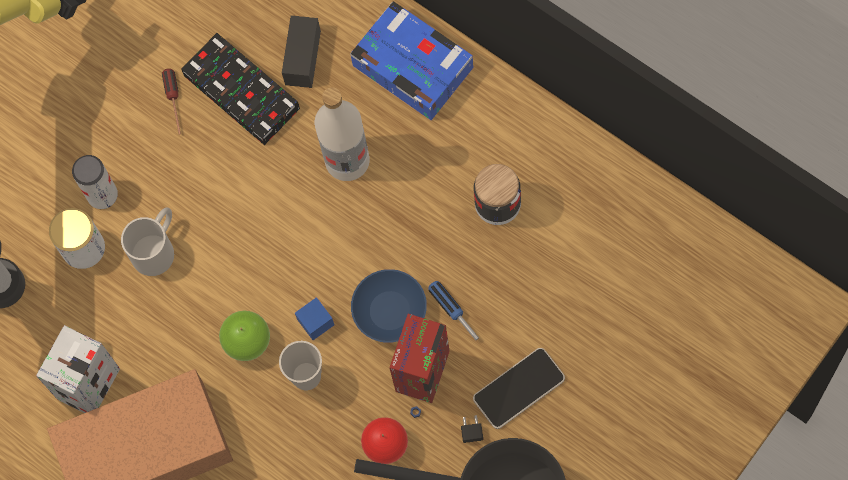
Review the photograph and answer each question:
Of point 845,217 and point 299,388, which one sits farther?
point 299,388

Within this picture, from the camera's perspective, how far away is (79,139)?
3811mm

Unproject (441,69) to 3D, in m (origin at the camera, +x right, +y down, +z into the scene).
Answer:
(0.030, -0.287, 3.754)

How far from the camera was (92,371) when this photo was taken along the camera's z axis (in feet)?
11.638

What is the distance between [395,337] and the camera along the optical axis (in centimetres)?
366.0

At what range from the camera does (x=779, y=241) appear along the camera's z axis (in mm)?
3697

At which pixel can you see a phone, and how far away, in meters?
(518, 388), 3.636 meters

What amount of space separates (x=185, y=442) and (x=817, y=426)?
153.5 cm

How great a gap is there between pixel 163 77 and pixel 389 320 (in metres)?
0.583

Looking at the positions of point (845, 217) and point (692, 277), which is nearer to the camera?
point (845, 217)

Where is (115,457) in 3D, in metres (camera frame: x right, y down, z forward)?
(-0.491, 0.346, 3.547)

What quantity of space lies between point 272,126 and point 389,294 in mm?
351

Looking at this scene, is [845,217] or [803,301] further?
[803,301]

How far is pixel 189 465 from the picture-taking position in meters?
3.547

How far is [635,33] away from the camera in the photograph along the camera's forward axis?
4.802 m

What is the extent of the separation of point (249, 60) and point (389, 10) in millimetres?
254

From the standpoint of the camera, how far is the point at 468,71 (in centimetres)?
380.2

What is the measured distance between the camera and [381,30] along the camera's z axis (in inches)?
148.85
